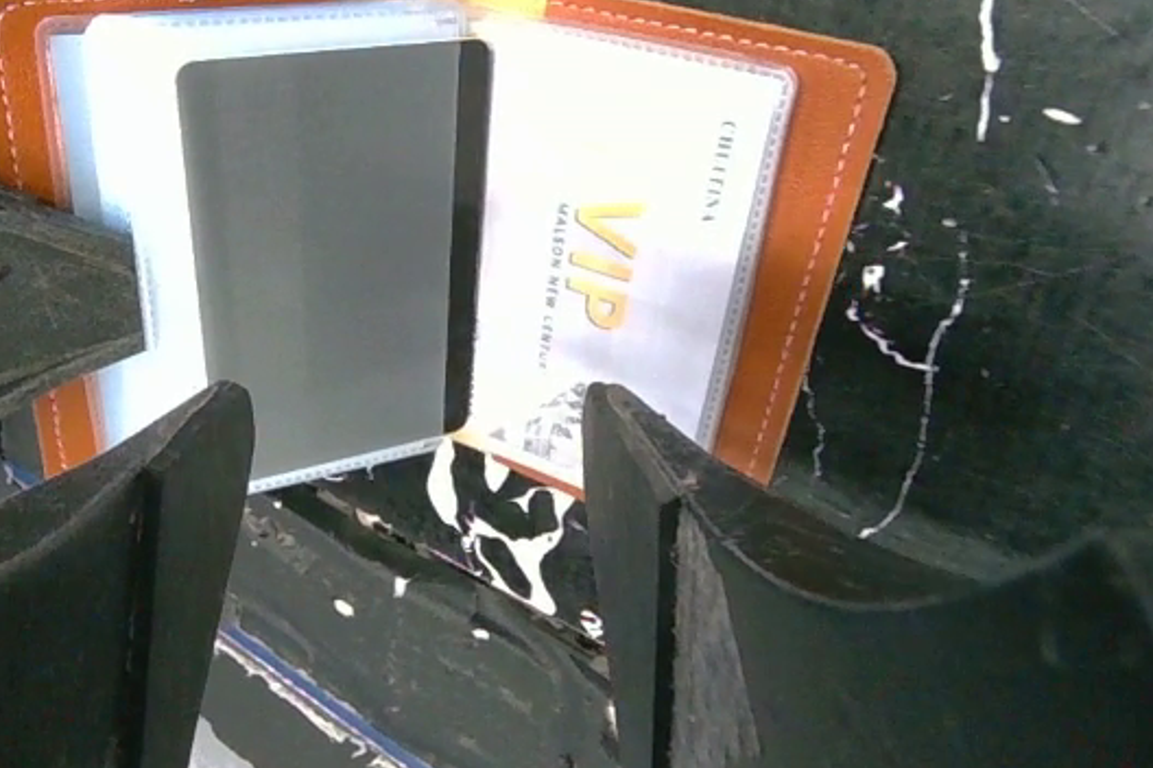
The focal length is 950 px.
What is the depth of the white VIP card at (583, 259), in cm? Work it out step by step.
True span ≈ 5.0 cm
Edge pixels: (484, 241), (750, 290)
Span in the image = √((750 − 484)² + (290 − 241)²) = 270 px
Distance from the camera = focal length × true span ÷ span in the image = 950 × 5.0 ÷ 270 = 17.6 cm
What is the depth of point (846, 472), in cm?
16.9
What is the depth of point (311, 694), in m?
0.297
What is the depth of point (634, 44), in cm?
15.9
